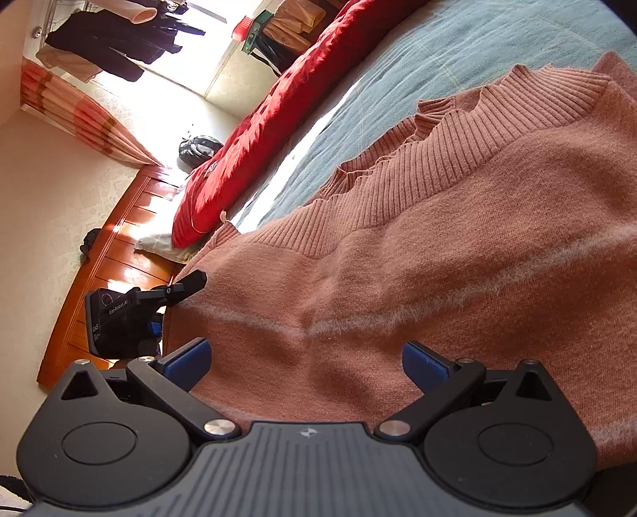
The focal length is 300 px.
Q: The dark backpack located at <199, 147> — depth?
(a) 0.22 meters
(b) 1.88 meters
(c) 0.45 meters
(d) 0.92 meters
A: (b)
Q: The sweater located at <438, 239> — depth?
(a) 0.09 meters
(b) 0.17 meters
A: (b)
Q: The wooden bed board located at <104, 259> — depth?
(a) 2.49 meters
(b) 0.65 meters
(c) 1.27 meters
(d) 0.33 meters
A: (c)
